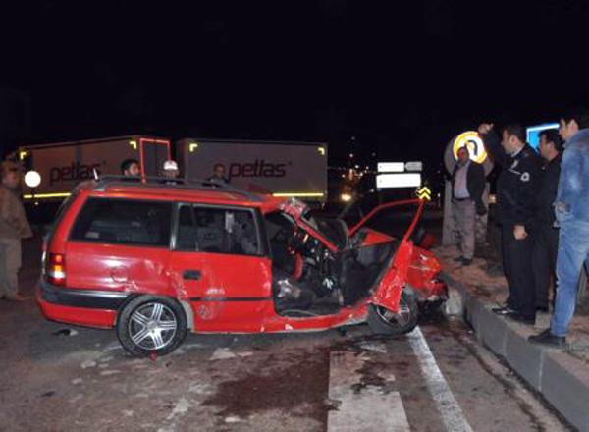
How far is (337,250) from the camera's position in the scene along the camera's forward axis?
21.1 feet

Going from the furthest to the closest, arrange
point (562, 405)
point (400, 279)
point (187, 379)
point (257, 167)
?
point (257, 167) > point (400, 279) > point (187, 379) > point (562, 405)

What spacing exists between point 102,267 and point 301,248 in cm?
223

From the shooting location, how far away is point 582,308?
6.41 metres

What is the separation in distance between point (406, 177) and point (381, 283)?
776 inches

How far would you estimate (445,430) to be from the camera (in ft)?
13.3

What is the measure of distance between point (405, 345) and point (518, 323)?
113cm

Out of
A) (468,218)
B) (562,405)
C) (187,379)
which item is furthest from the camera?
(468,218)

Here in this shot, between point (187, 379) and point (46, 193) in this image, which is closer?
point (187, 379)

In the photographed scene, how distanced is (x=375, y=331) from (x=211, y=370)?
196 cm

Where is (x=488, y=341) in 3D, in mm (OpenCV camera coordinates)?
(2006, 1295, 6156)

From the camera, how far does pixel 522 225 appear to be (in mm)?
5777

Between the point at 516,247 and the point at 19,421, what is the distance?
183 inches

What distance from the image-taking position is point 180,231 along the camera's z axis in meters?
5.86

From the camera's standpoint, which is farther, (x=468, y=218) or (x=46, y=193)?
(x=46, y=193)

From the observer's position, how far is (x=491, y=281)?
323 inches

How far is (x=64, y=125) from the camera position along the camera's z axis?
43531mm

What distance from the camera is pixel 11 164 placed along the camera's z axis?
8164 millimetres

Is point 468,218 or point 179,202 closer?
point 179,202

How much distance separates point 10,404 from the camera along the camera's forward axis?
4.55 metres

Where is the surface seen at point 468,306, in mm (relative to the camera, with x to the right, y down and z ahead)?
(2111, 1100, 7207)

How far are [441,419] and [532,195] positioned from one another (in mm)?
2554

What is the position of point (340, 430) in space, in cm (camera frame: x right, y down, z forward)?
(31, 146, 405)
